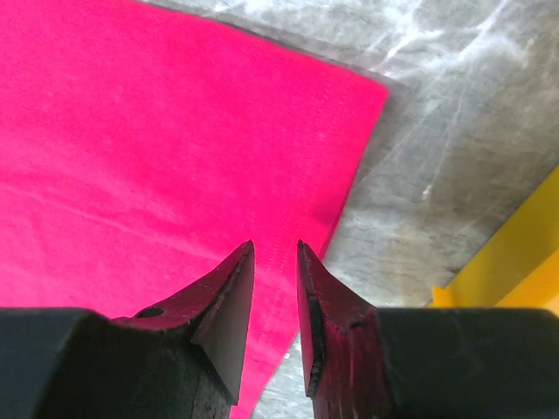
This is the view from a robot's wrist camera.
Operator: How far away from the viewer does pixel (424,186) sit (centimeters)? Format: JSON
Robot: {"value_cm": 16.0}
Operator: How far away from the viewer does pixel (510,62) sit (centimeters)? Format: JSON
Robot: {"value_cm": 12.6}
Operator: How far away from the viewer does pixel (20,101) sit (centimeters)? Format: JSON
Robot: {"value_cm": 17.7}
